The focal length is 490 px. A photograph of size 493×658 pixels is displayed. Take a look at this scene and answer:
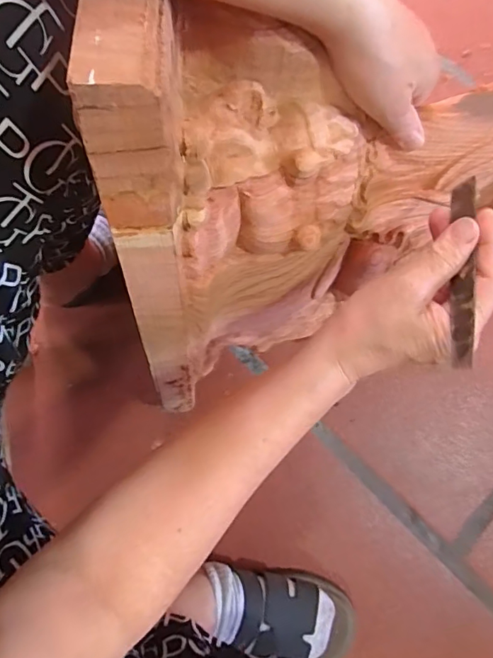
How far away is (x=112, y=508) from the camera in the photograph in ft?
0.99

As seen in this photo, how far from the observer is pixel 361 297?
11.33 inches

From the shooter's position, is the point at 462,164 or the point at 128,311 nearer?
the point at 462,164

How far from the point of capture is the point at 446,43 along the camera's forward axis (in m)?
0.72

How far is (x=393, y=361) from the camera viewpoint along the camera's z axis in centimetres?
29.1

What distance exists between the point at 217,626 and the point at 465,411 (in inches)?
14.85

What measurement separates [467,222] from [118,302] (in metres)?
0.45

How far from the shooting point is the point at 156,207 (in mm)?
246

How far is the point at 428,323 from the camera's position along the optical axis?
0.919ft

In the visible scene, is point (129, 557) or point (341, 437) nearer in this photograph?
point (129, 557)

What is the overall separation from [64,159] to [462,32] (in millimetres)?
713

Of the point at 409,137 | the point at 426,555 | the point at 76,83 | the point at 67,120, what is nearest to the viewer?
the point at 76,83

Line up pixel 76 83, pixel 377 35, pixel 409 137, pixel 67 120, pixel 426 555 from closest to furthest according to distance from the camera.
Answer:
1. pixel 76 83
2. pixel 377 35
3. pixel 67 120
4. pixel 409 137
5. pixel 426 555

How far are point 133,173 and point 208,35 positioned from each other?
103 mm

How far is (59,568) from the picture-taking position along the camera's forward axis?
28.9 cm

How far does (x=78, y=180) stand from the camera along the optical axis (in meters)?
0.32

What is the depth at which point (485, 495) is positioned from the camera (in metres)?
0.59

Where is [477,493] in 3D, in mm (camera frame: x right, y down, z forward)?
(268, 186, 589)

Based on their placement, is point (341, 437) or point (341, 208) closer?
point (341, 208)

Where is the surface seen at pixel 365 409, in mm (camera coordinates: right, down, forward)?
(151, 97, 632)

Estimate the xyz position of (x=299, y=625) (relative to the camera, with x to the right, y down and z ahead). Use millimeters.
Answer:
(53, 293, 520)

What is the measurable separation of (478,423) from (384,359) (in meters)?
0.40

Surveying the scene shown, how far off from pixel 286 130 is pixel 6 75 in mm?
151
